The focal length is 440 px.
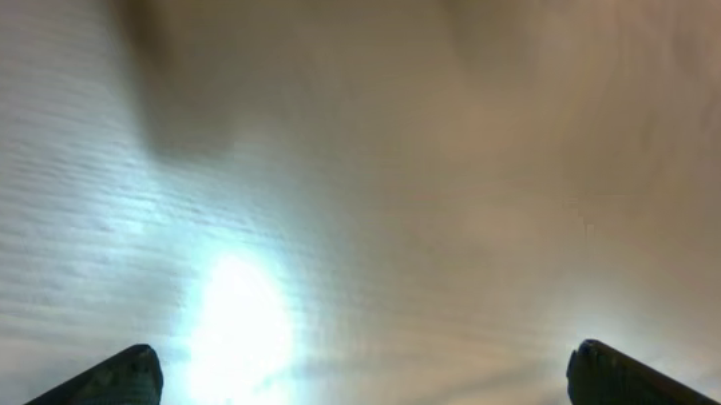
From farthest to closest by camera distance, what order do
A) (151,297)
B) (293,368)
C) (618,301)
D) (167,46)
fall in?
(618,301) > (293,368) > (151,297) > (167,46)

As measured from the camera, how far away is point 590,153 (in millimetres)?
212

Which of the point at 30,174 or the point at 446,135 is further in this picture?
the point at 446,135

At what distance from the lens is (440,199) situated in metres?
0.198

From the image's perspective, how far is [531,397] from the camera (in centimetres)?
27.1

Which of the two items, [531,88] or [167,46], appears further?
[531,88]

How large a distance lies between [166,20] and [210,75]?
2.1 centimetres

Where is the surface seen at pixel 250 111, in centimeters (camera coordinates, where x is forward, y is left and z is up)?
(16.1, 4.0, 3.3)

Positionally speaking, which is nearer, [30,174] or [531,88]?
[30,174]

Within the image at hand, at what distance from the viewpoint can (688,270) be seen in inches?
10.52

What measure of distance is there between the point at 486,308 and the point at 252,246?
12.9cm

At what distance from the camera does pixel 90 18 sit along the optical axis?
138mm

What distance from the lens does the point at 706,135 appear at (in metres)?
0.229

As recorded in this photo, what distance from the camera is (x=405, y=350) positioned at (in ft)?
0.741

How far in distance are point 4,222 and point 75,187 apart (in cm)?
2.7

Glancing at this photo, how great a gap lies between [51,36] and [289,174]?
0.088 m

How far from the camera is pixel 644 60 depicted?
20.1cm

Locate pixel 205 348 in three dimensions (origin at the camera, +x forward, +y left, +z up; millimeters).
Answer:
(192, 69, -65)

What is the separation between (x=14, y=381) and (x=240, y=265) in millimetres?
101

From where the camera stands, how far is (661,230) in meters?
0.247

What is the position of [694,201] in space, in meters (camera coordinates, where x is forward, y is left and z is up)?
(0.245, -0.193, 0.001)

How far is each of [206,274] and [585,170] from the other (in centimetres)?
18.5

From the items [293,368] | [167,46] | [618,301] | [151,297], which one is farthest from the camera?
[618,301]
